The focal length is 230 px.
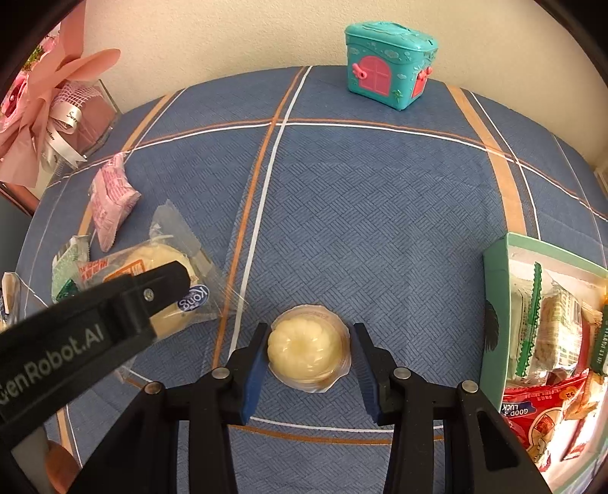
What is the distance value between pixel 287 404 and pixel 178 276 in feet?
0.287

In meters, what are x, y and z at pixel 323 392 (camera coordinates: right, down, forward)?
(0.008, 0.066, 0.112)

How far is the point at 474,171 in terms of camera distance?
0.479 ft

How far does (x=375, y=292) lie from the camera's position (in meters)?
0.127

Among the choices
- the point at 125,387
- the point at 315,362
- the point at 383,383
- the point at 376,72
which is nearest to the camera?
the point at 383,383

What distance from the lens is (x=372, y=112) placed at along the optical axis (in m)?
0.178

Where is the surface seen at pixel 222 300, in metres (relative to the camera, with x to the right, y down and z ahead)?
(-0.050, 0.019, 0.130)

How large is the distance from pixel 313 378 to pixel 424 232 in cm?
10.8

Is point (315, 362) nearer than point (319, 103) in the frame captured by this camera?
Yes

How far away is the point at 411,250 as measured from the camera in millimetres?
132

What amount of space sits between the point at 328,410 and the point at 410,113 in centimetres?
25.6

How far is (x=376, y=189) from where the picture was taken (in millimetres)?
147

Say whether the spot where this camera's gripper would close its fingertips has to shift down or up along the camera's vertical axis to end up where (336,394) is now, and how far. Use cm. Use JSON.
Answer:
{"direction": "down", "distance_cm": 3.1}

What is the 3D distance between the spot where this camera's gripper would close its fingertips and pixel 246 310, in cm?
3.8

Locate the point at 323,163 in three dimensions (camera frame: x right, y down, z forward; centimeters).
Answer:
(1.1, -7.5, 15.7)

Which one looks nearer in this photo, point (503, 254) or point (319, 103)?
point (503, 254)

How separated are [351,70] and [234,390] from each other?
269 millimetres

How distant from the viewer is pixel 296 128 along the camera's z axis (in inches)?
6.82

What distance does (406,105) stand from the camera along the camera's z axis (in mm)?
176

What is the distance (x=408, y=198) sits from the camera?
143 millimetres

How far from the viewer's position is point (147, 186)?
17.3 centimetres

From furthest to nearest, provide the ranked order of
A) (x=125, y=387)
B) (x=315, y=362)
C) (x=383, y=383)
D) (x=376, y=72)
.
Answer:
(x=376, y=72), (x=125, y=387), (x=315, y=362), (x=383, y=383)

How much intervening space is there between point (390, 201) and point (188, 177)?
0.160 m

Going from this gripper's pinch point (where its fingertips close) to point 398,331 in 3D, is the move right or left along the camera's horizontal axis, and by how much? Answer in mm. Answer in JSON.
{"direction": "right", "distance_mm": 49}

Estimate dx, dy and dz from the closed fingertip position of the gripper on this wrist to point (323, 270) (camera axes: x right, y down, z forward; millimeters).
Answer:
(7, -35, 4)

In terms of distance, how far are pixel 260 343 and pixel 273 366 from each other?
0.044ft

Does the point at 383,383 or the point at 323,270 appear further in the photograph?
the point at 323,270
